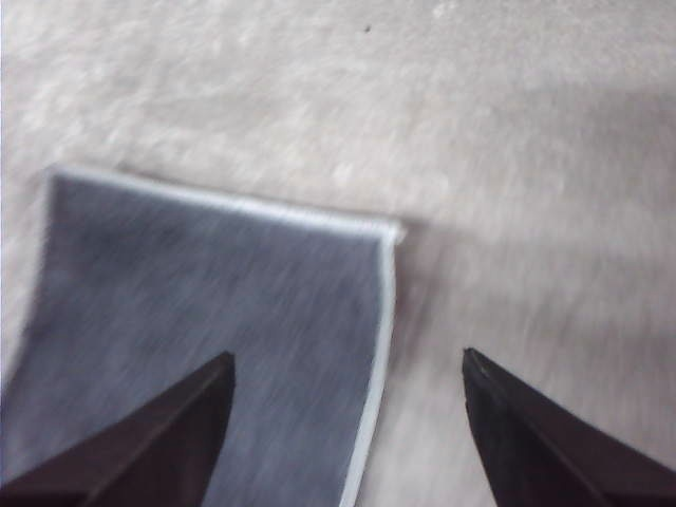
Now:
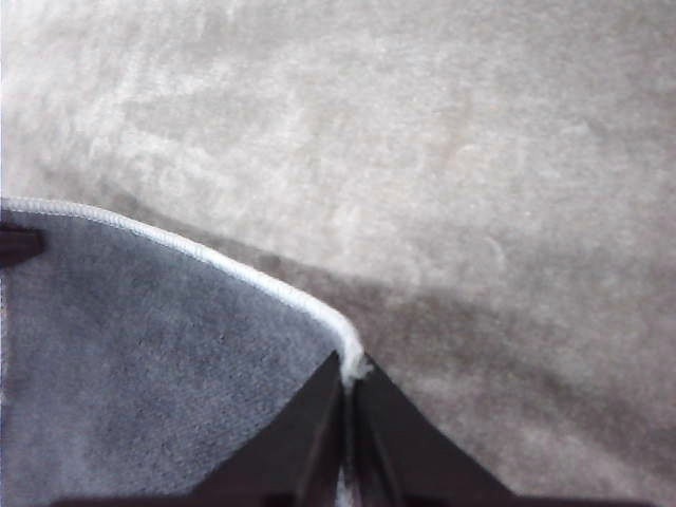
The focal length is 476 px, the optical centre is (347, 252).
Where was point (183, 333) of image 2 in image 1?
[215, 261]
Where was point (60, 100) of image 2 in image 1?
[71, 103]
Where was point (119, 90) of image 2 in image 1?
[138, 94]
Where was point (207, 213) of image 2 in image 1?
[230, 179]
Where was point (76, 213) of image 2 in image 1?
[112, 182]
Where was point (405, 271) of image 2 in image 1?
[386, 199]
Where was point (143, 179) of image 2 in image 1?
[166, 158]
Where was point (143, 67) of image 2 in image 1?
[161, 77]
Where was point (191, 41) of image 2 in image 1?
[208, 59]
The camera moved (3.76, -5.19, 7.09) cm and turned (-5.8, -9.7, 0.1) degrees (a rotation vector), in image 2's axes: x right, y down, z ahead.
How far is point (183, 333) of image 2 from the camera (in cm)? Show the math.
Same point in image 1: (215, 261)
Lens distortion: small
Corrected for the turn = (215, 261) rotated by (5.8, 9.7, -0.1) degrees = (298, 213)
Disparity in y = 213 − 333 = -120 px
Pixels from centre = 213 − 252 = -39 px
Depth = (focal length × move down − pixels from centre × move ahead) ÷ disparity = (476 × (-5.19) − (-39) × 7.09) ÷ (-120) = (-2470.44 − (-276.51)) ÷ (-120) = -2193.93 ÷ (-120) = 18.3 cm
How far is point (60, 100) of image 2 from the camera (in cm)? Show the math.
Same point in image 1: (71, 103)
Lens distortion: small
Corrected for the turn = (71, 103) rotated by (5.8, 9.7, -0.1) degrees = (162, 63)
Disparity in x = 162 − 60 = 102 px
Pixels from centre = 162 − 347 = -185 px
Depth = (focal length × move right − pixels from centre × move ahead) ÷ disparity = (476 × 3.76 − (-185) × 7.09) ÷ 102 = (1789.76 − (-1311.65)) ÷ 102 = 3101.41 ÷ 102 = 30.4 cm
